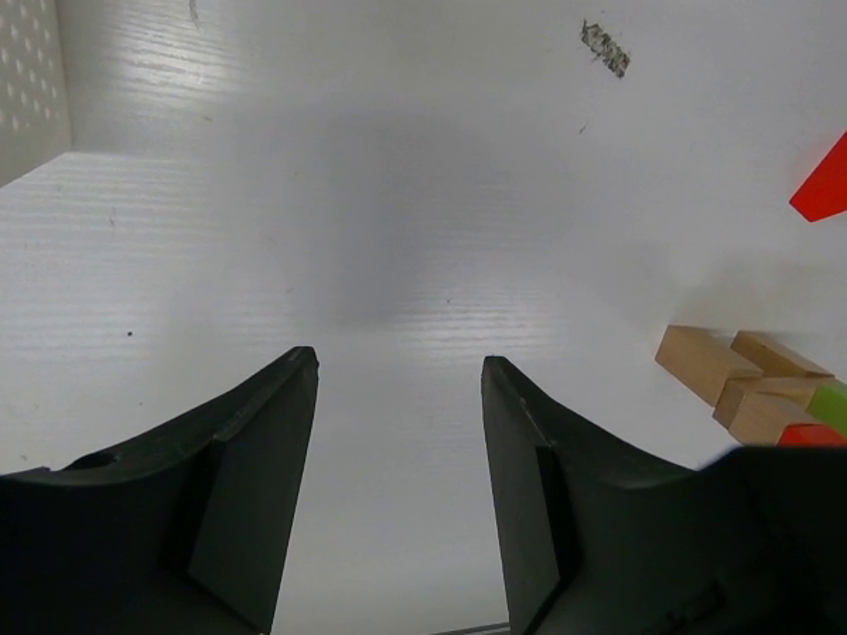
Prompt: If someone wants the gripper to touch the lime green block at [840, 405], which way, right or left, should they move it in the camera's view?
Response: right

Prompt: If the photo is trimmed a little at a time from the bottom, which of the lime green block at [840, 405] or the red block at [837, 185] gets cut off first?
Response: the lime green block

Prompt: If pixels are streamed from the bottom row upward, does the red block at [837, 185] arrive after the lime green block at [840, 405]?
Response: yes

